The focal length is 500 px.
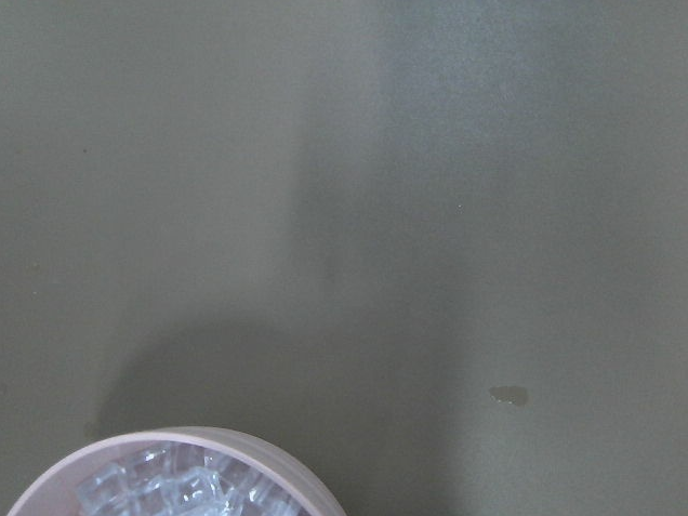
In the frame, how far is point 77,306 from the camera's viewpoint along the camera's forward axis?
350mm

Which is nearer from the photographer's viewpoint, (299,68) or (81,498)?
(81,498)

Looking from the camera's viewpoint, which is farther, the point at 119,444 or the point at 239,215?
the point at 239,215

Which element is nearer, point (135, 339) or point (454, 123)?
point (454, 123)

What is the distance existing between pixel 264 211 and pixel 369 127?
8.7 cm

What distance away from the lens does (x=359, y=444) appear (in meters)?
0.310

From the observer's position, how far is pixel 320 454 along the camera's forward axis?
314 mm

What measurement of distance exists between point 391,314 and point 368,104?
134 millimetres

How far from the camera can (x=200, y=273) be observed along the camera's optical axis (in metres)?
0.334

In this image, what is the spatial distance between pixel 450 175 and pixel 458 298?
7.5cm

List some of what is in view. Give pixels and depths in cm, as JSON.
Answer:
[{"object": "pink bowl", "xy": [169, 490], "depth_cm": 27.3}]

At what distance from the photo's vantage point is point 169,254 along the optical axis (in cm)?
33.9

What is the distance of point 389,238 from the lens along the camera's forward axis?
312 mm

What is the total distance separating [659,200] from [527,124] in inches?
3.39

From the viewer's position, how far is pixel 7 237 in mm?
362

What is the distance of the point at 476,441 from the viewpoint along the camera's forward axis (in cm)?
29.8

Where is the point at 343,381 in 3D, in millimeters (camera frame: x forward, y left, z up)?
(314, 0, -77)

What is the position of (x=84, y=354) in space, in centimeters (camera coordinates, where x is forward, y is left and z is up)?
(34.7, 18.0, -6.7)
